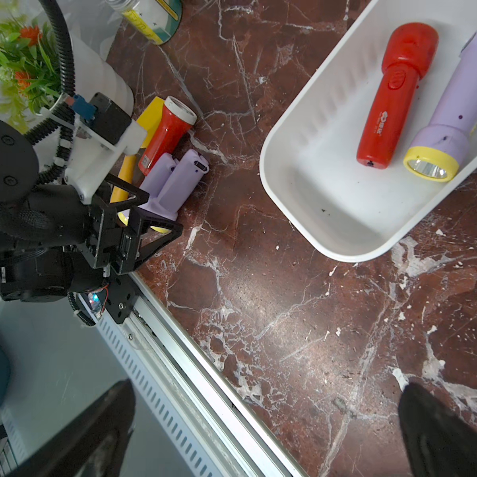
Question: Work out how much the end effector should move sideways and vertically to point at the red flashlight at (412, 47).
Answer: right 135 millimeters, up 126 millimeters

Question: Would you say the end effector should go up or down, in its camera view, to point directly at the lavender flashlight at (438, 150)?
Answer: up

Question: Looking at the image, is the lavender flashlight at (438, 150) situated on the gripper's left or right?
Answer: right

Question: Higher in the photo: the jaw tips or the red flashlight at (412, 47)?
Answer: the red flashlight at (412, 47)

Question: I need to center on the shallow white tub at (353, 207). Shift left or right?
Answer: right

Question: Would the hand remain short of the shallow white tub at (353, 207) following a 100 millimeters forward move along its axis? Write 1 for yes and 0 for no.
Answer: 1

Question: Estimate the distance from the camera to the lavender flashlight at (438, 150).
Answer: about 231 millimeters

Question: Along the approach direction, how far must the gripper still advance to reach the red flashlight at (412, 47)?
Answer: about 235 millimeters

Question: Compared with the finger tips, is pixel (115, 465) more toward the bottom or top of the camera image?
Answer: bottom

